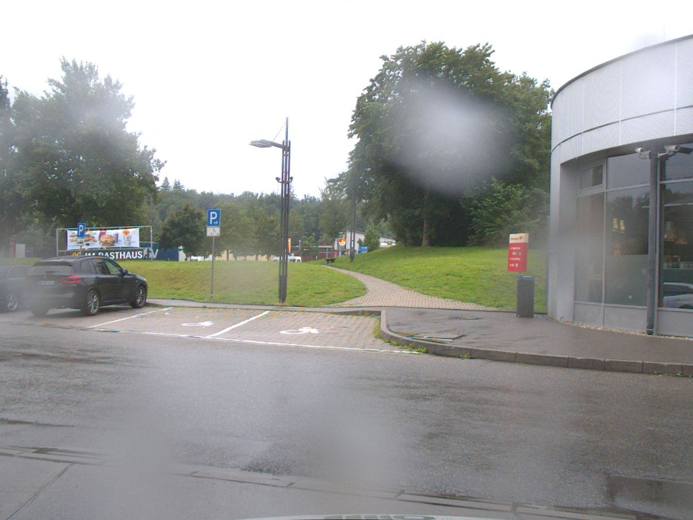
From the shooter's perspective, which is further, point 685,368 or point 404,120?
point 404,120

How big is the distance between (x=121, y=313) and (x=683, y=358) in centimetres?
1599

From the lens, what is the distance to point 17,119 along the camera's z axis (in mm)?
53228

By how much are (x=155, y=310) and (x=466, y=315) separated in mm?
9844

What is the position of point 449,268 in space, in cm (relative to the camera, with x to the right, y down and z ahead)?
(449, 36, 3049)

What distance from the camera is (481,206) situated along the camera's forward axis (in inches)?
1664

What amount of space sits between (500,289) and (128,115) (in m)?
36.3

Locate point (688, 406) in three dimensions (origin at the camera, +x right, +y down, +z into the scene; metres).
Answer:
(3.73, 1.52, 7.64)

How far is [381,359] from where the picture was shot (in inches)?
426

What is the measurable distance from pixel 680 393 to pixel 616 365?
66.0 inches

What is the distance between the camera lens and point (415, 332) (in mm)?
13825

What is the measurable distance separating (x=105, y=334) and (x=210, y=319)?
3.71 m

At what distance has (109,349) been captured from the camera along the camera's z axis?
1244 cm

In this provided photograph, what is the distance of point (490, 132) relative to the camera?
40999 mm

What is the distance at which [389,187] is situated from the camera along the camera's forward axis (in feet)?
165

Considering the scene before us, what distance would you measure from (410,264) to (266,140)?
1572 centimetres

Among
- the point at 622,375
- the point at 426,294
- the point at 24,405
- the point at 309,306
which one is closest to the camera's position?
the point at 24,405

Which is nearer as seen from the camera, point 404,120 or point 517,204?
point 517,204

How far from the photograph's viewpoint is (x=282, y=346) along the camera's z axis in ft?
41.9

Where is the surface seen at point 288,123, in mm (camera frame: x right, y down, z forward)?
(-1936, -4336, 23218)

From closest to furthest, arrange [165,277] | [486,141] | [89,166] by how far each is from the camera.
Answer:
1. [165,277]
2. [486,141]
3. [89,166]

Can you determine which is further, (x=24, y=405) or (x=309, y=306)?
(x=309, y=306)

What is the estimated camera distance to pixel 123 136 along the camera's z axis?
55603 mm
